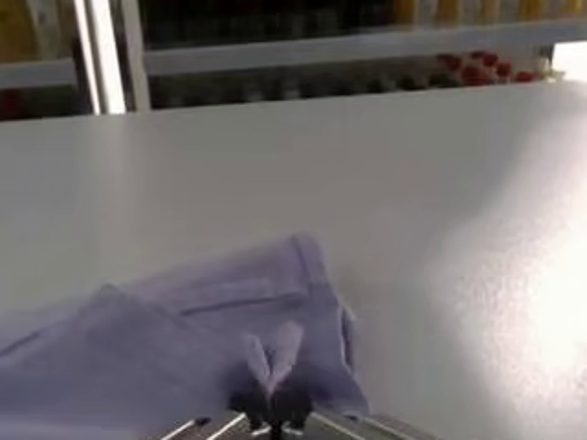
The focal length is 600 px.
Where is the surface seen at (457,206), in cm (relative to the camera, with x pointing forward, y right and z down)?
(36.0, 9.5, -0.7)

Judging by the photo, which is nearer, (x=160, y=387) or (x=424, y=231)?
(x=160, y=387)

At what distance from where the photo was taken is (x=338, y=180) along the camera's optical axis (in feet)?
1.290

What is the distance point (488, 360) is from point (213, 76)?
1.051 m

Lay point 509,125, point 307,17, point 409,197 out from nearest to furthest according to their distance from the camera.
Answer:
point 409,197
point 509,125
point 307,17

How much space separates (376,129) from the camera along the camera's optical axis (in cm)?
47.3

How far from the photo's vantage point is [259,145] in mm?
446

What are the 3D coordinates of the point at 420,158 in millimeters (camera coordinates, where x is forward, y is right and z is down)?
(421, 86, -41)

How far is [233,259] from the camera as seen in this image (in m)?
0.293

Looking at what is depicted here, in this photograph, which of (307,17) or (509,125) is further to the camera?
(307,17)

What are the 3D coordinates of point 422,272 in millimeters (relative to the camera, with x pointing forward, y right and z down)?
(298, 63, 26)

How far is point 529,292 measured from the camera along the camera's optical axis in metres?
0.284

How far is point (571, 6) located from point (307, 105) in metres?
0.781

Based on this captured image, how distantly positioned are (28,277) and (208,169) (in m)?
0.152

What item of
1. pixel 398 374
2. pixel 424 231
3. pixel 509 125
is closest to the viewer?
pixel 398 374

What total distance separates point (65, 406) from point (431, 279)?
0.176m

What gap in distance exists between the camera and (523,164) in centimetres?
41.1

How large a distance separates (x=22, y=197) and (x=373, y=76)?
1043 mm

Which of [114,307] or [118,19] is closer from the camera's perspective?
[114,307]

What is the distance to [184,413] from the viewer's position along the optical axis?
23.6cm

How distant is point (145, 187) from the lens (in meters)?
0.387

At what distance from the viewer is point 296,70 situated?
50.20 inches

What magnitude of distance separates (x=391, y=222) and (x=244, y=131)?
0.175 meters
